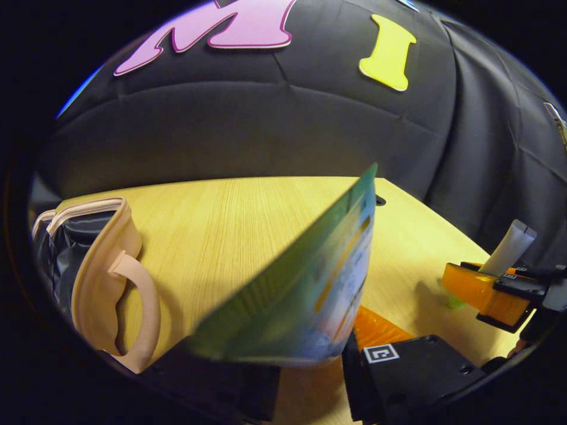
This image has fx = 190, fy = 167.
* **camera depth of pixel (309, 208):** 12.7 inches.
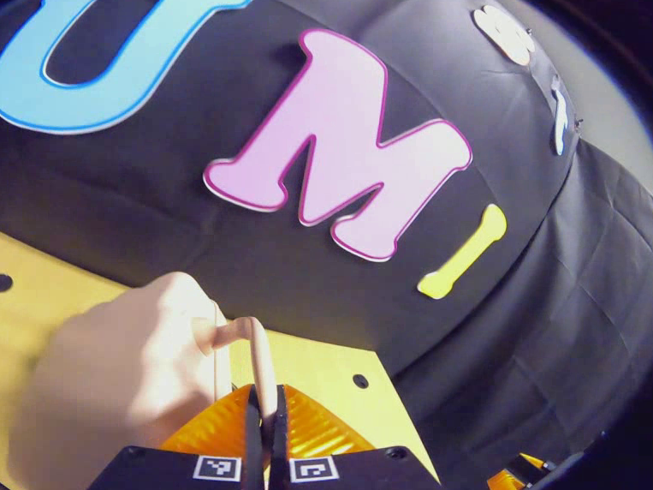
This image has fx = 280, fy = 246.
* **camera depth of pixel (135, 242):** 14.7 inches.
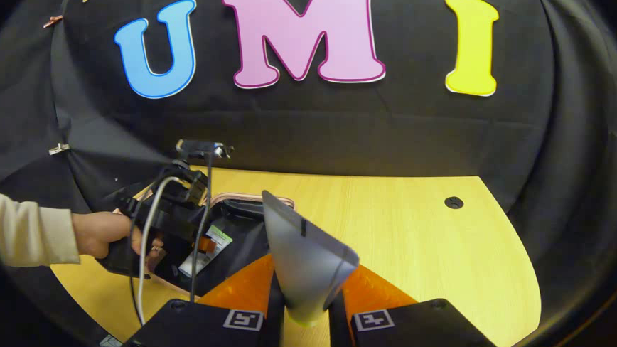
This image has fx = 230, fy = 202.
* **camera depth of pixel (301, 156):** 25.6 inches.
